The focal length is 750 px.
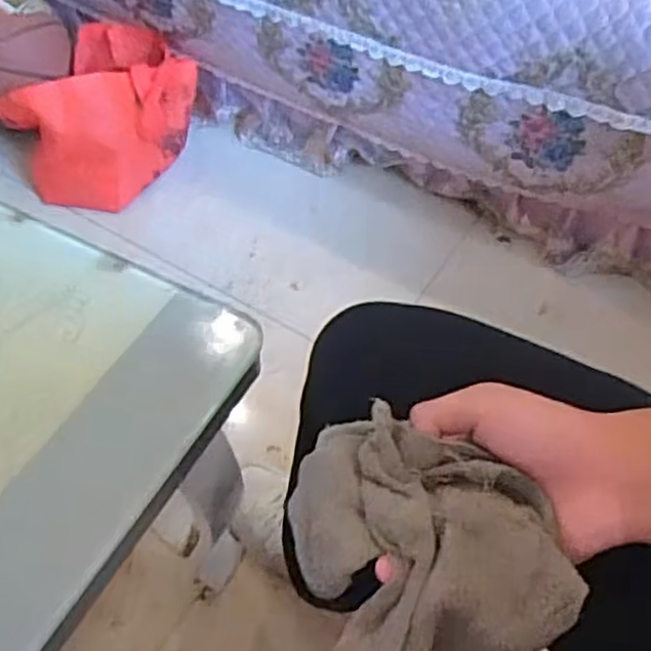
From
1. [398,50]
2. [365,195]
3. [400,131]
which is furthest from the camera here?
[365,195]

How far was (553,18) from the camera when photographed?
846mm

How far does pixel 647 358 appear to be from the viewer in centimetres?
108.8

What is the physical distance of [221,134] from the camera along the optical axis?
1294mm

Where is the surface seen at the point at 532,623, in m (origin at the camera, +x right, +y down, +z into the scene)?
(0.088, 0.126, 0.323)

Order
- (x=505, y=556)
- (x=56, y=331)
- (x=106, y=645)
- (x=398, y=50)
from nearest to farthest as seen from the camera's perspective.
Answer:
1. (x=505, y=556)
2. (x=56, y=331)
3. (x=106, y=645)
4. (x=398, y=50)

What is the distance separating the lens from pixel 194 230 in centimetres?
115.7

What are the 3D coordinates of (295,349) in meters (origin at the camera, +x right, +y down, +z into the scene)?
(-0.042, 0.033, 1.063)

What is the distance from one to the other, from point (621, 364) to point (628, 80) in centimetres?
42.7

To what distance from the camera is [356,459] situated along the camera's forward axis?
0.36 m

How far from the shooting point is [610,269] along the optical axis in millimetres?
1111

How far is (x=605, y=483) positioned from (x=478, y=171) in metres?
0.80

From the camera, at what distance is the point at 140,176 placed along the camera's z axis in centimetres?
123.4

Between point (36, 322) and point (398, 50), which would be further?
point (398, 50)

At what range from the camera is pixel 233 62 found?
1.18 metres

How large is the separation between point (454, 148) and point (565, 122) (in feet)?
0.57

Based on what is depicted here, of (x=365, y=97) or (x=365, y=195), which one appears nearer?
(x=365, y=97)

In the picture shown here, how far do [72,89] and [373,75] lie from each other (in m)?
0.46

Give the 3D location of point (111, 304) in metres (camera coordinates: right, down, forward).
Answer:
(-0.155, -0.015, 0.540)

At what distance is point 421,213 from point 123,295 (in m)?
0.73

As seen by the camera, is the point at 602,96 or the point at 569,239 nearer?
the point at 602,96

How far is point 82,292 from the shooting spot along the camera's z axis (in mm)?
545

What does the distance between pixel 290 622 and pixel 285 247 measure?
545 mm
